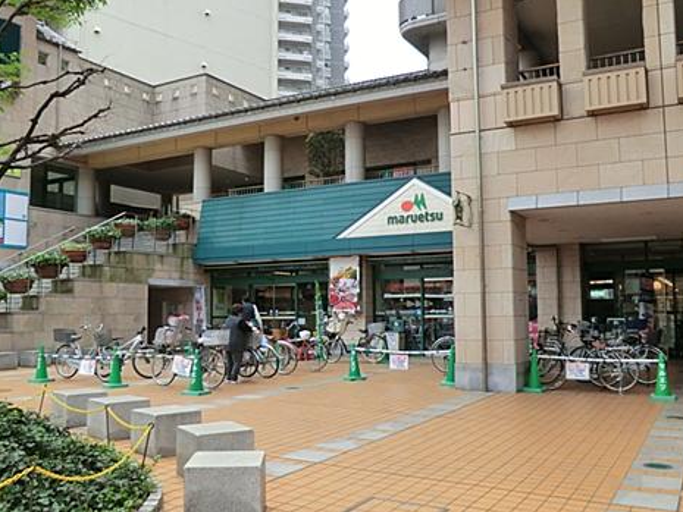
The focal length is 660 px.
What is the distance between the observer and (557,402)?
10905mm

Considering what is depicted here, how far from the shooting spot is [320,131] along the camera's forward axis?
21615 mm

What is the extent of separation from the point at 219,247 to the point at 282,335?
12.6 ft

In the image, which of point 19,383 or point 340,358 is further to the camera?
point 340,358

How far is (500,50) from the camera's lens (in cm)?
1252

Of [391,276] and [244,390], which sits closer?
[244,390]

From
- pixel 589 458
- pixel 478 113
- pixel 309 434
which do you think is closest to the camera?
pixel 589 458

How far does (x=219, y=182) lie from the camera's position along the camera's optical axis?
27.9 metres

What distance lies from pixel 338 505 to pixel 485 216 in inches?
315

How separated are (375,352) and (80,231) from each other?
13.2 metres

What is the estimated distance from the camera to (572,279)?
18.2 m

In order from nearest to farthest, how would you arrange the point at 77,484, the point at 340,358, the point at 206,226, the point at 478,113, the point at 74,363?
the point at 77,484 < the point at 478,113 < the point at 74,363 < the point at 340,358 < the point at 206,226

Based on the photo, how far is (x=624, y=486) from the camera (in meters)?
6.03

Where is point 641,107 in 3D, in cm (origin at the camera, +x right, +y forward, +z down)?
(506, 1108, -250)

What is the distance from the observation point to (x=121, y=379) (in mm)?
13991

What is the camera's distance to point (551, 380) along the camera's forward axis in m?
12.9

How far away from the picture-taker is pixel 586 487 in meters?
5.99

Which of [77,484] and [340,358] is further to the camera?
[340,358]

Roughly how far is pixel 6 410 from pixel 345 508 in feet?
12.9

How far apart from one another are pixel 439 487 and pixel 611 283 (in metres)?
14.3

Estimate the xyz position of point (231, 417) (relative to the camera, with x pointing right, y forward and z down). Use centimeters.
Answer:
(-160, 959, 234)

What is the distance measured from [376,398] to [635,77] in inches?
276

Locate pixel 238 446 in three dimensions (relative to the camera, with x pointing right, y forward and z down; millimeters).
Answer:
(-962, 6194, 1788)
